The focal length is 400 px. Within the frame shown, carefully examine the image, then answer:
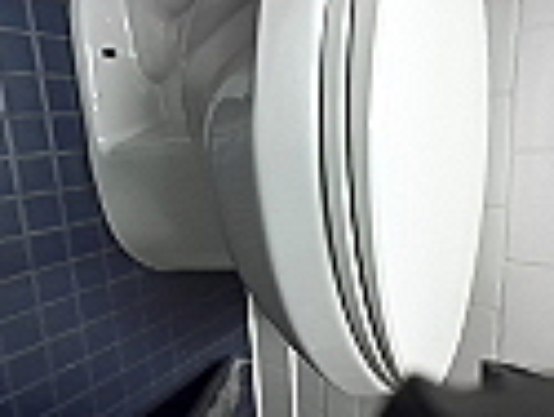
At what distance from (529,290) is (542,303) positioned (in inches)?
0.95

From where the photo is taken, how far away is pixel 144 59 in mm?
606

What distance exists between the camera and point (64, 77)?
579mm

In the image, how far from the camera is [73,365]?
0.598 meters

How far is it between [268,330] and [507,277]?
515mm

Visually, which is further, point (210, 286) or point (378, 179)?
point (210, 286)

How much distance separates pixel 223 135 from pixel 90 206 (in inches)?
14.54

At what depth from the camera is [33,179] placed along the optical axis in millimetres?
548

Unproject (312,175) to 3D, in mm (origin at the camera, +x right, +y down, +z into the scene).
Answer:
(26, -24, 293)

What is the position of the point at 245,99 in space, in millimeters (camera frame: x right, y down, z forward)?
(-24, -85, 315)

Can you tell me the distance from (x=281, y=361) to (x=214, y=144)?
0.673m

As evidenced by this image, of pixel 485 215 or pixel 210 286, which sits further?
pixel 210 286

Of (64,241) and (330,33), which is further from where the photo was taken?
(64,241)

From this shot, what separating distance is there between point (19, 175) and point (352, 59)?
1.566 feet

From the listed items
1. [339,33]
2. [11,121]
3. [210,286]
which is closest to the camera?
[339,33]

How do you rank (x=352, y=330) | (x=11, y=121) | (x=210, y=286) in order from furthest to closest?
(x=210, y=286), (x=11, y=121), (x=352, y=330)

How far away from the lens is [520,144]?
554 mm

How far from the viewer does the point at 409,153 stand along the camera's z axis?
12.75 inches

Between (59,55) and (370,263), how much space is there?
1.760 feet

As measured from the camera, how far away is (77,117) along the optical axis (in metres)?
0.598

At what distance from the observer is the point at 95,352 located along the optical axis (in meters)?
0.627

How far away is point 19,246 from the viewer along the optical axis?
1.758 ft

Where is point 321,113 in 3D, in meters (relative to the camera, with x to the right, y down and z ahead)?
(0.032, -0.068, 0.287)
